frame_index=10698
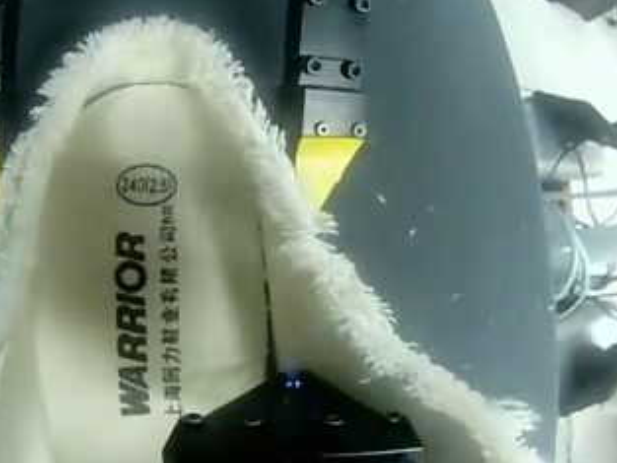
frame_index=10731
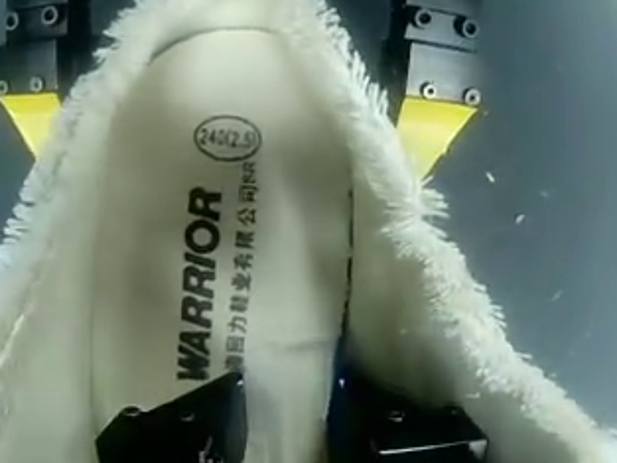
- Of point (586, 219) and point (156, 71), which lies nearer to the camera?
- point (156, 71)
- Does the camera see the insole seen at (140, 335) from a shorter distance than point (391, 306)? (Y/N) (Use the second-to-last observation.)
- Y
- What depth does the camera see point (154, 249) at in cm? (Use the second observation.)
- 9.9cm
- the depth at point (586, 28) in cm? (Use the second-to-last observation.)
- 162.9cm
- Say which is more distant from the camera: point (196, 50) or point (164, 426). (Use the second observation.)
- point (196, 50)
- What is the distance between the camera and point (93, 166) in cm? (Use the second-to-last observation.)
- 9.6cm
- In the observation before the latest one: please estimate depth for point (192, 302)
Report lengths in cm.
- 10.4cm
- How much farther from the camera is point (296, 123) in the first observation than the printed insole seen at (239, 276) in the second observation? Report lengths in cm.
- 2.6cm
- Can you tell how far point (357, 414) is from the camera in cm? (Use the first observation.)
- 8.8cm
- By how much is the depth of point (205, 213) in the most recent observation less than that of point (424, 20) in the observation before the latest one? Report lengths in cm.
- 10.0cm
